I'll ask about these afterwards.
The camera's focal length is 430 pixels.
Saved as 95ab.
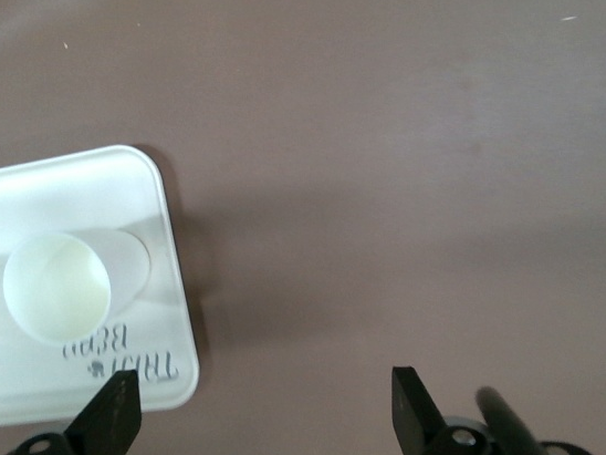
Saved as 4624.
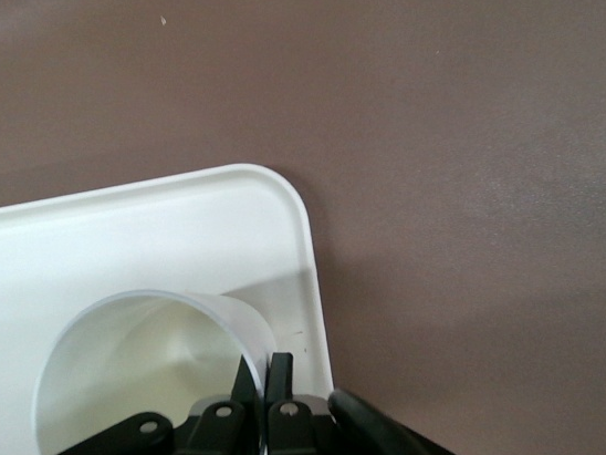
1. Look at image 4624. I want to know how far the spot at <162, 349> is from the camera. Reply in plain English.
The distance between the lens and the spot at <162, 349> is 0.201 metres.
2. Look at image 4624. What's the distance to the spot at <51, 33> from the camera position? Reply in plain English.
The spot at <51, 33> has a depth from the camera of 0.239 metres.
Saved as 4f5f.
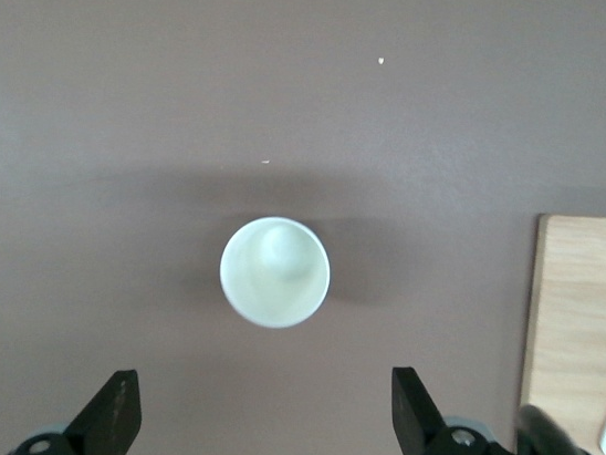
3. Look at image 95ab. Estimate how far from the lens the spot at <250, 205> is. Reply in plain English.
The z-distance from the camera to the spot at <250, 205> is 0.344 metres.
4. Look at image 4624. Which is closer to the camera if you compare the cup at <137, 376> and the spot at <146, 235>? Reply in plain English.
Comparing the cup at <137, 376> with the spot at <146, 235>, the nearer to the camera is the cup at <137, 376>.
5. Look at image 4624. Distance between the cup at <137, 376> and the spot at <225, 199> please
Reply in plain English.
From the cup at <137, 376> to the spot at <225, 199> it is 0.092 metres.
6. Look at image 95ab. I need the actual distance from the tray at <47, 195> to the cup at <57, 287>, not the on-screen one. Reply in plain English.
The direct distance between the tray at <47, 195> and the cup at <57, 287> works out to 0.085 metres.
